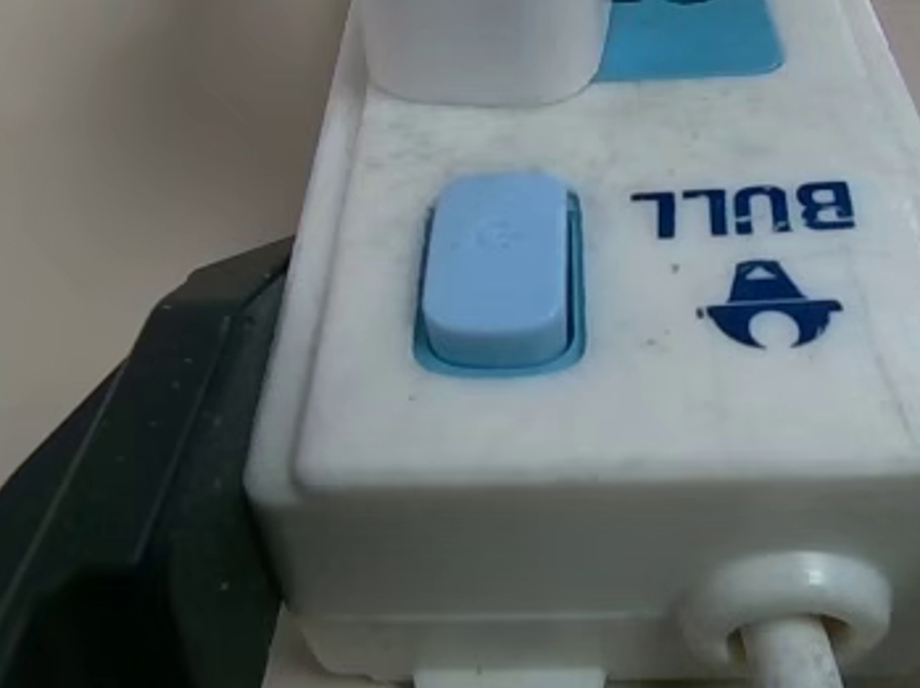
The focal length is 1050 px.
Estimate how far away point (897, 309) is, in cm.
7.7
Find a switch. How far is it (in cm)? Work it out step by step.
Location: (499, 243)
Edge pixels: (425, 271), (570, 271)
Size in the image = 570 - 425 = 145 px
Real size ≈ 1.1 cm
Depth = focal length · real size / size in the image = 1050 · 1.1 / 145 = 8.0 cm
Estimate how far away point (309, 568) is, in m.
0.07
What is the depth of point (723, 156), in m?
0.09
